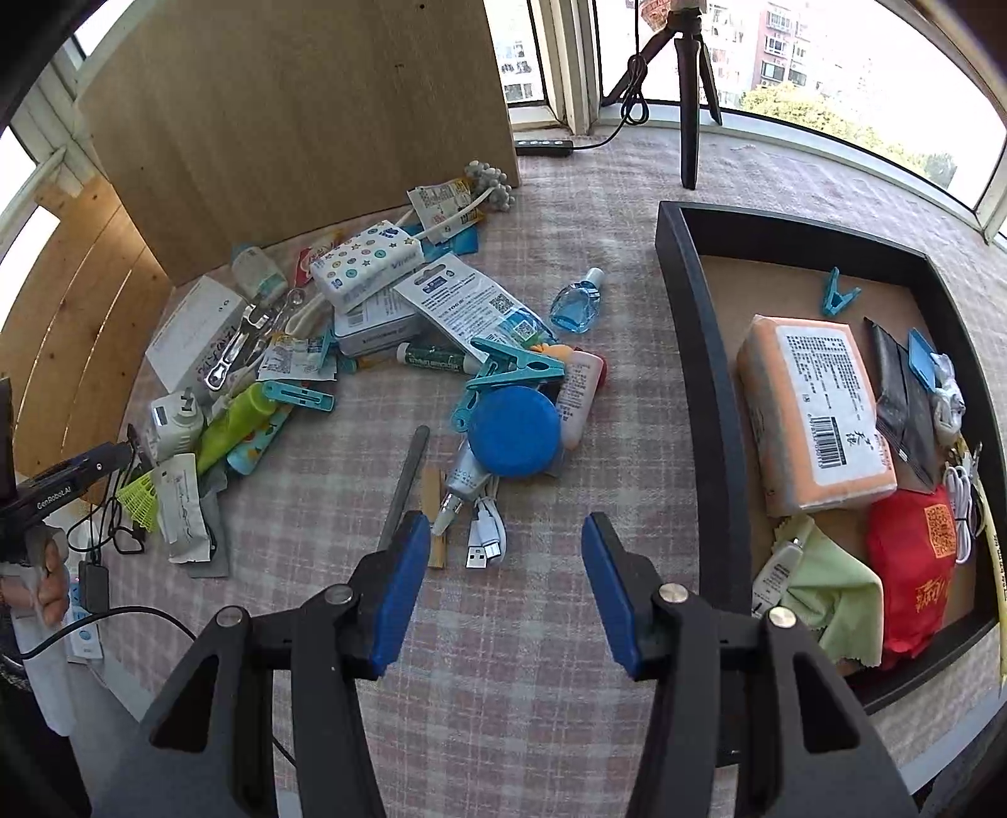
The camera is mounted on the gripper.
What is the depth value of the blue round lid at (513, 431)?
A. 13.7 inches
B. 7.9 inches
B. 7.9 inches
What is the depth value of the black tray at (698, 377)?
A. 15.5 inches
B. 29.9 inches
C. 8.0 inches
C. 8.0 inches
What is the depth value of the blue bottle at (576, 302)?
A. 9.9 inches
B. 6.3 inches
A. 9.9 inches
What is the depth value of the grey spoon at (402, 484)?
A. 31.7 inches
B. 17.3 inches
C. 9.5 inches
C. 9.5 inches
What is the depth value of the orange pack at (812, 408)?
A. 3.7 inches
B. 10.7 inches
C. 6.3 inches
C. 6.3 inches
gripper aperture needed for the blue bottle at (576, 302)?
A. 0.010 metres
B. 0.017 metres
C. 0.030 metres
C. 0.030 metres
